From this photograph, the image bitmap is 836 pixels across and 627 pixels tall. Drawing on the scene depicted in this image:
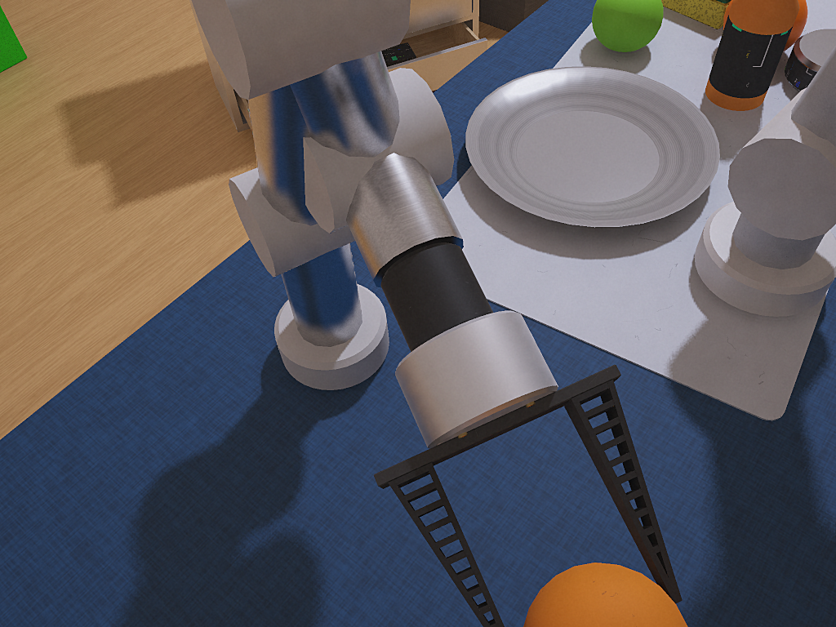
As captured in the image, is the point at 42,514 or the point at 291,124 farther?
the point at 42,514

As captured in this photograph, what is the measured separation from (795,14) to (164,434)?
650 millimetres

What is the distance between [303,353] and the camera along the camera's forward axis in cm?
52.6

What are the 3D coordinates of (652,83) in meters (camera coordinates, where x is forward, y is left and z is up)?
(0.726, -0.235, 0.230)

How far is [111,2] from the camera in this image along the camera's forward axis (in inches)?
86.13

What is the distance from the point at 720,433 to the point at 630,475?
0.23m

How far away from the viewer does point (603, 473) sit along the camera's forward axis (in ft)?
1.08

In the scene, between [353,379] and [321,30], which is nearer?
[321,30]

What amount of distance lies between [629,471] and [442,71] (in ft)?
5.22

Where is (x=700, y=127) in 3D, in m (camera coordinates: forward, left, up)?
(0.684, -0.266, 0.175)

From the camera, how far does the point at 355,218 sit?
1.166ft

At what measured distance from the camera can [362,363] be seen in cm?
53.0

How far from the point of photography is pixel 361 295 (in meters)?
0.56

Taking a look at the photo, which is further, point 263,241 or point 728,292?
point 728,292

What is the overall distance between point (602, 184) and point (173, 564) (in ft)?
1.55

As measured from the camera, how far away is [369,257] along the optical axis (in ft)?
1.16

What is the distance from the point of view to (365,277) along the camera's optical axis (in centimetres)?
61.4

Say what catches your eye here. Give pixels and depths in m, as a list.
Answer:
- plate (593,146): 0.698 m
